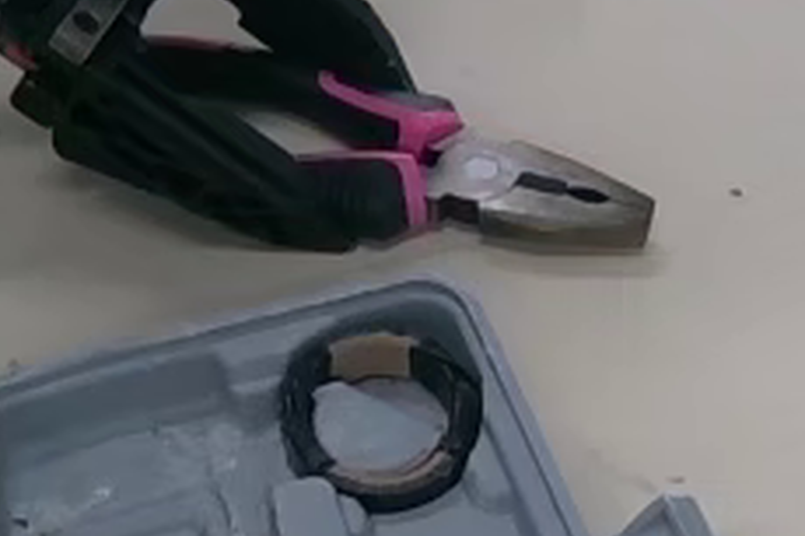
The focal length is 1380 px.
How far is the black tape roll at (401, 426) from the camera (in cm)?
31.2
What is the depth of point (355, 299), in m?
0.311
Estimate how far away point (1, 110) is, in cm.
38.7
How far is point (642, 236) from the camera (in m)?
0.333
